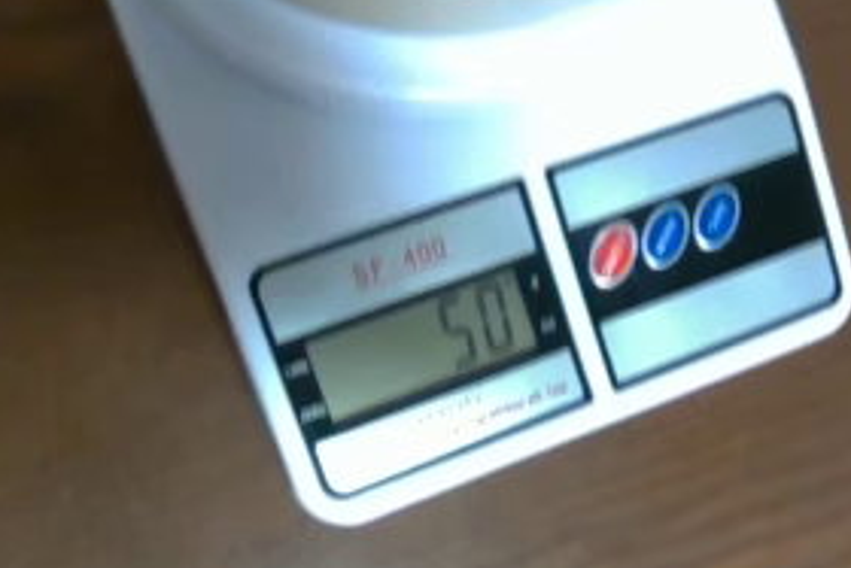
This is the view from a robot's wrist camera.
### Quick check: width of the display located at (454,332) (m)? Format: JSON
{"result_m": 0.019}

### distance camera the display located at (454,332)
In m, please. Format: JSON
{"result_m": 0.227}

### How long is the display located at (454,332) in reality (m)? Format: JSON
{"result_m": 0.050}

